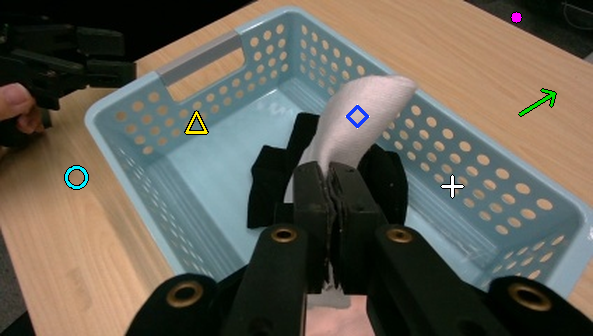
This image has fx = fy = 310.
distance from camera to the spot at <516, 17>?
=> Approximately 138.1 centimetres.
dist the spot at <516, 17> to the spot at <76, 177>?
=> About 177.9 centimetres.
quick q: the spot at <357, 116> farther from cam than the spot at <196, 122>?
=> Nope
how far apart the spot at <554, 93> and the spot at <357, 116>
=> Approximately 34.7 centimetres.
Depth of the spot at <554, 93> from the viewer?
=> 33.3 centimetres, roughly.
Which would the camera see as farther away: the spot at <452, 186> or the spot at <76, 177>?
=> The spot at <76, 177>, I'd say.
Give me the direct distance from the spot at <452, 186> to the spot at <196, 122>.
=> That's roughly 24.2 centimetres.
